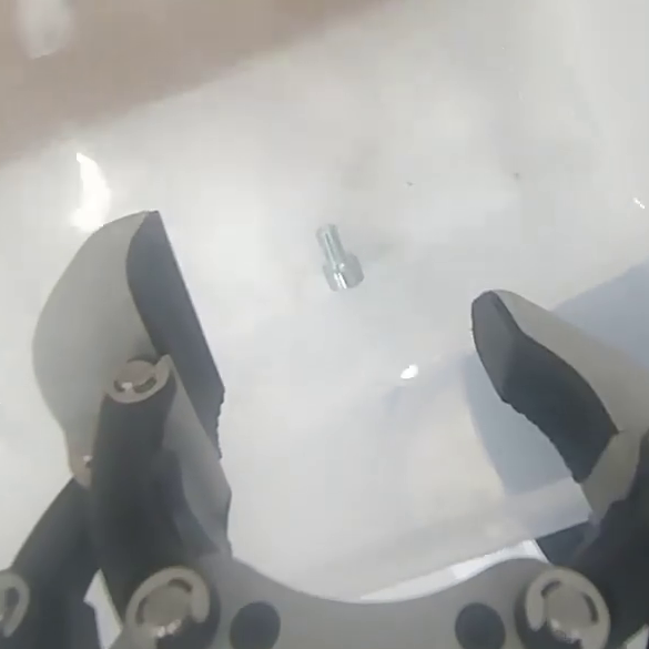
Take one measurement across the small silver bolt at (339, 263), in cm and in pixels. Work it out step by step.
Physical size ~ 2.4 cm
Endpoints: (329, 224), (347, 289)
Apparent size = sqrt((347 - 329)**2 + (289 - 224)**2) = 67 px
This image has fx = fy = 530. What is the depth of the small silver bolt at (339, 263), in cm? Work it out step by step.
Depth = focal length * physical size / apparent size = 530 * 2.4 / 67 = 19.0 cm
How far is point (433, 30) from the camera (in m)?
0.154
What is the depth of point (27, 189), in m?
0.176
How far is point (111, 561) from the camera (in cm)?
6.8
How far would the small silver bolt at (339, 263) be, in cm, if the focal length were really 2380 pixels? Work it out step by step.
Depth = focal length * physical size / apparent size = 2380 * 2.4 / 67 = 85.3 cm
